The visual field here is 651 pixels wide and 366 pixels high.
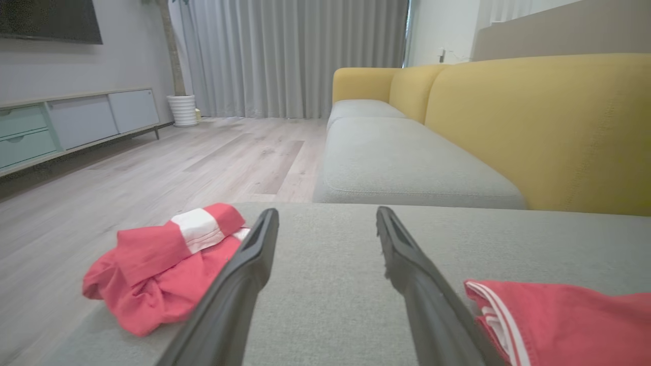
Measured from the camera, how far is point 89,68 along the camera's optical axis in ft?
6.689

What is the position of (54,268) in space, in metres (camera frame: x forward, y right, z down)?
(0.840, -0.977, 0.266)

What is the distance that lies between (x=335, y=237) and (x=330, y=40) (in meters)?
3.684

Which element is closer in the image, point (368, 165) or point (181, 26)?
point (368, 165)

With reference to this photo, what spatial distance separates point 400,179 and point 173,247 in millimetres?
546

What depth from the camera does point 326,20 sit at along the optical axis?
3.256 metres

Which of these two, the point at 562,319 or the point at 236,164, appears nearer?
the point at 562,319

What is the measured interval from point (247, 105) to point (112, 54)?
1.719 m

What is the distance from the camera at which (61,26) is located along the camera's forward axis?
171.0 cm

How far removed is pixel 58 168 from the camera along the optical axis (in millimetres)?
1744

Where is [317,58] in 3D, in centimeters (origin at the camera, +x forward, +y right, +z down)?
(346.0, -11.1, -190.7)

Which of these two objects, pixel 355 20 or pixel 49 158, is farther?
pixel 355 20

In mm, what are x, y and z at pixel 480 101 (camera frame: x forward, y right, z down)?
(949, 604, -360)

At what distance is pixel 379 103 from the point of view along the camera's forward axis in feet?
7.694

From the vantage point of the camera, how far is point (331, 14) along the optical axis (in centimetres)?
323.0

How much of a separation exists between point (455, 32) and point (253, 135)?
2048 mm

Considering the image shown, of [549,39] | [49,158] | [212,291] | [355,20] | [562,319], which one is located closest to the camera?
[212,291]

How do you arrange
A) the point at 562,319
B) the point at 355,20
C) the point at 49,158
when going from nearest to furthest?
the point at 562,319 < the point at 49,158 < the point at 355,20

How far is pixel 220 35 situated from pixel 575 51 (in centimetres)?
384.6

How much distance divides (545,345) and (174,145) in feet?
8.996

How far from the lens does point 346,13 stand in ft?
10.543

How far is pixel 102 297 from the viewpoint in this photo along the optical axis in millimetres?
273

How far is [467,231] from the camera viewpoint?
0.390m
